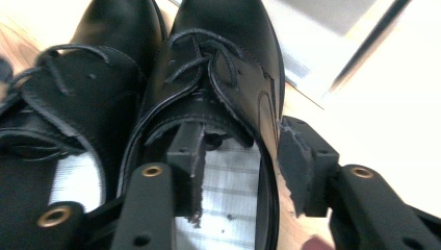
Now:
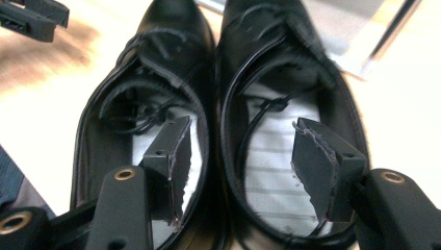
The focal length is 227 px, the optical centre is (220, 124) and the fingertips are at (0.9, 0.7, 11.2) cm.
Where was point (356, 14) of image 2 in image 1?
[329, 28]
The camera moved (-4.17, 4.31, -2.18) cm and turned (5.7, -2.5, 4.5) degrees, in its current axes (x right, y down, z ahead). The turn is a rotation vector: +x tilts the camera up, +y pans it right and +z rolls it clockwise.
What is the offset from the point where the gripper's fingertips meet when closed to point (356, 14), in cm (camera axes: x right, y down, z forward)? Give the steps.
Match in image 1: (329, 28)
Lens distortion: small
Corrected for the turn = (329, 28) rotated by (-5.7, 2.5, -4.5) degrees = (330, 44)
Parallax in y = 44 - 14 = 30 px
Pixels from centre = 44 - 124 = -80 px
Depth = (focal length * move down - pixels from centre * move ahead) / parallax = (227 * 4.31 - (-80) * (-2.18)) / 30 = (978.37 - 174.4) / 30 = 803.97 / 30 = 26.8 cm
Right of the camera ~ 16.3 cm
Down from the camera ~ -13.2 cm
From the fingertips = (right, down, depth) - fingertips = (16.3, -13.2, 26.8) - (0.9, 0.7, 11.2) = (15.4, -13.9, 15.6) cm
Would the fingertips close on that exact spot? no
